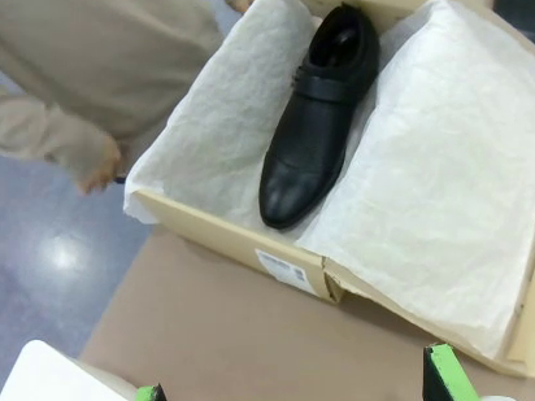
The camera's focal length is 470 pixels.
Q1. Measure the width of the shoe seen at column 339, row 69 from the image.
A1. About 7.3 centimetres

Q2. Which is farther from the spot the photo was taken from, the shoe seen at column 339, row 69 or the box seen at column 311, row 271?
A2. The shoe

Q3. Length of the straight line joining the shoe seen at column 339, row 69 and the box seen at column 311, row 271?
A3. About 22.8 centimetres

